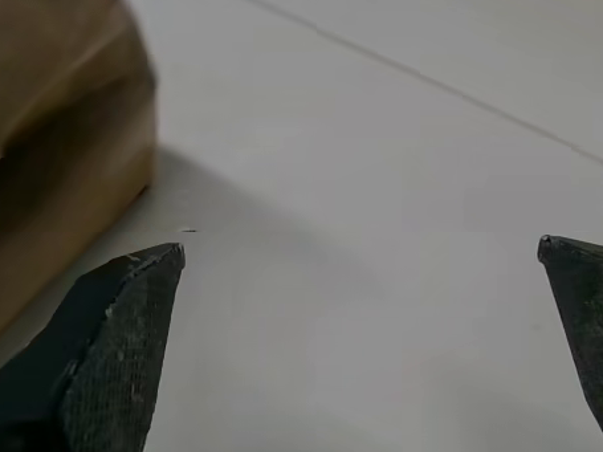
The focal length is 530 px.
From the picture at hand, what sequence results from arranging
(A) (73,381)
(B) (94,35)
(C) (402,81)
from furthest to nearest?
1. (C) (402,81)
2. (B) (94,35)
3. (A) (73,381)

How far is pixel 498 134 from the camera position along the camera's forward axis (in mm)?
253

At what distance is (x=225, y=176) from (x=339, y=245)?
5.5cm

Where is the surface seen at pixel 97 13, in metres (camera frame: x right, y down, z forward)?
(-0.049, -0.051, 0.125)

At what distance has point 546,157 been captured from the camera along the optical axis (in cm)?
24.6

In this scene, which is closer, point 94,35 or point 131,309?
point 131,309

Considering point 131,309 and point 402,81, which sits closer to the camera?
point 131,309

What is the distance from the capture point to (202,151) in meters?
0.216

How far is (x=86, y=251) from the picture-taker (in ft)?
0.568

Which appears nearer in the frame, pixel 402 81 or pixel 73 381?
pixel 73 381

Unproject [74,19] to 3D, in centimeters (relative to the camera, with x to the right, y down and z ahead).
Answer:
(-5.2, -4.7, 11.8)

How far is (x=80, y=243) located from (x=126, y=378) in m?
0.099

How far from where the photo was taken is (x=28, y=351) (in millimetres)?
65

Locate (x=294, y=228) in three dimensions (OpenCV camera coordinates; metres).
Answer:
(-0.002, 0.001, 0.195)

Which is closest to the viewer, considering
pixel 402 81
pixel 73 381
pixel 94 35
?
pixel 73 381

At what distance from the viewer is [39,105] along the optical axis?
0.376ft

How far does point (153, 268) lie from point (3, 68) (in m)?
0.054

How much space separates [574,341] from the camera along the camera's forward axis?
92 millimetres

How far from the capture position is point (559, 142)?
25.9 centimetres

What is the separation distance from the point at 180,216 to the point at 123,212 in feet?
0.066

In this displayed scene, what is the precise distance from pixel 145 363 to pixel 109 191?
0.095 metres

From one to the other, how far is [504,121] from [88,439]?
249mm

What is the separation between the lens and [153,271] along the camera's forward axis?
0.088 m
